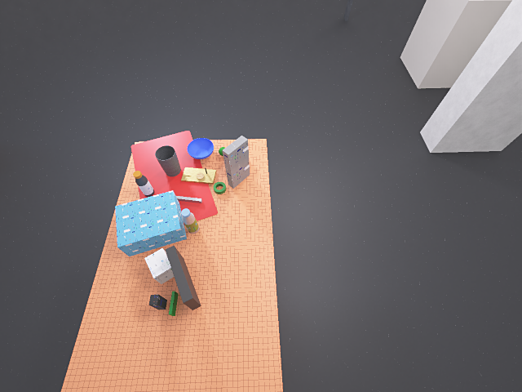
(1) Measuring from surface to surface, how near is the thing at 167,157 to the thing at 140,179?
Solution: 8.3 cm
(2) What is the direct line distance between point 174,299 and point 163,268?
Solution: 11.1 cm
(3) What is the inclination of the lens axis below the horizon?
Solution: 58°
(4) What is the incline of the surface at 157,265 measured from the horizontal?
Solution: 0°
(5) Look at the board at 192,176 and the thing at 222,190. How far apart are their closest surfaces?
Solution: 1.2 cm
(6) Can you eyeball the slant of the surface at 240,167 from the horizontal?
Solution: 90°
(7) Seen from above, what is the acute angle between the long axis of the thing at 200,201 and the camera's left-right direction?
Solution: 7°
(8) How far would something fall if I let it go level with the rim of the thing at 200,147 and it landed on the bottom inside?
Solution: 3.9 cm
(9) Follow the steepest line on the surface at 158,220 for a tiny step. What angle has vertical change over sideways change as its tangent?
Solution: 0°
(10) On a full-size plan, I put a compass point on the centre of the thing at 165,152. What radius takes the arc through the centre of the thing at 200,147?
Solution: 15.9 cm
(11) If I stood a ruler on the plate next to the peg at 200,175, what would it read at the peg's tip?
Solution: 0.8 cm
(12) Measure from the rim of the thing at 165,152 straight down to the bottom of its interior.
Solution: 11.5 cm
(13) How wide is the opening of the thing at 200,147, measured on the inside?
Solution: 12.2 cm
